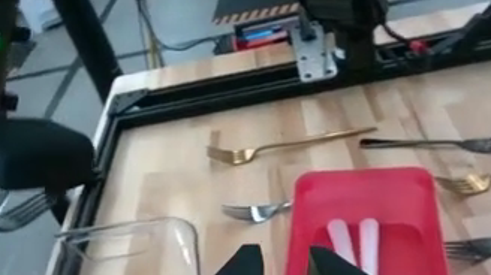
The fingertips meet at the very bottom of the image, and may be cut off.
Q1. I'm aiming for the white handle at (337,229): left or right from here?
A: left
B: right
A1. B

Q2. To get my fingers lined up with the dark matte fork at (473,250), which way and how far do I move sideways?
A: left 20.4 cm
B: right 20.4 cm
A2. B

Q3. In the direction the gripper is pointing, how far off is the dark matte fork at (473,250)?
A: 30.1 cm
B: 43.1 cm
C: 21.0 cm
A3. A

Q4. Is the gripper going to be short of the white handle at (337,229) even after moving 80 cm in the direction it points?
A: Yes
B: No
A4. B

